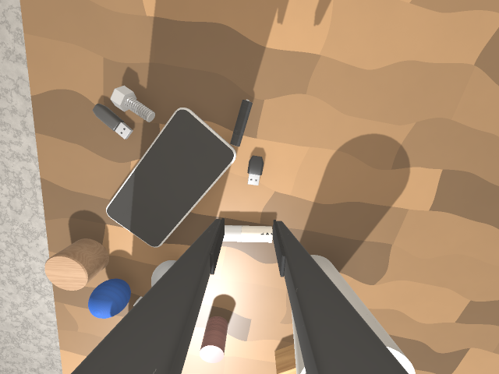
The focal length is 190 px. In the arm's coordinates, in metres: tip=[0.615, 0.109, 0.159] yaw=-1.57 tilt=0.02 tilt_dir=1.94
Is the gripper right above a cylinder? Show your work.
Cylinder: pixel (214, 340)
Spot straight below the gripper: (251, 178)
Gap right in the picture ≈ -0.040 m
Gap up in the picture ≈ -0.202 m
Picture right, in the arm's axes = (cos(yaw), sin(yaw)) = (cos(-1.57), sin(-1.57)) = (0.001, -1.000)
Picture up, in the arm's axes = (-sin(yaw), cos(yaw)) = (1.000, 0.001)
Move = gap right × picture right + gap up × picture up = -0.040 × (0.001, -1.000) + (-0.202) × (1.000, 0.001) = (-0.202, 0.040) m
Goal = tip + move = (0.615, 0.109) + (-0.202, 0.040) = (0.413, 0.149) m
Distance to move = √((-0.202)² + 0.040²) = 0.206 m
Lined up (within 0.02 m)? 0.206 ≥ 0.02, so no
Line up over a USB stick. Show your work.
USB stick: pixel (255, 170)
Spot straight below the gripper: (251, 178)
Gap right in the picture ≈ 0.004 m
Gap up in the picture ≈ 0.010 m
Picture right, in the arm's axes = (cos(yaw), sin(yaw)) = (cos(-1.57), sin(-1.57)) = (0.001, -1.000)
Picture up, in the arm's axes = (-sin(yaw), cos(yaw)) = (1.000, 0.001)
Move = gap right × picture right + gap up × picture up = 0.004 × (0.001, -1.000) + 0.010 × (1.000, 0.001) = (0.010, -0.004) m
Goal = tip + move = (0.615, 0.109) + (0.010, -0.004) = (0.625, 0.105) m
Distance to move = √(0.010² + (-0.004)²) = 0.011 m
Lined up before the move (within 0.02 m)? 0.011 < 0.02, so yes
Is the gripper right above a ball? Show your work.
Ball: pixel (109, 298)
Spot straight below the gripper: (251, 178)
Gap right in the picture ≈ -0.159 m
Gap up in the picture ≈ -0.141 m
Picture right, in the arm's axes = (cos(yaw), sin(yaw)) = (cos(-1.57), sin(-1.57)) = (0.001, -1.000)
Picture up, in the arm's axes = (-sin(yaw), cos(yaw)) = (1.000, 0.001)
Move = gap right × picture right + gap up × picture up = -0.159 × (0.001, -1.000) + (-0.141) × (1.000, 0.001) = (-0.141, 0.159) m
Goal = tip + move = (0.615, 0.109) + (-0.141, 0.159) = (0.474, 0.268) m
Distance to move = √((-0.141)² + 0.159²) = 0.213 m
Lined up (within 0.02 m)? 0.213 ≥ 0.02, so no
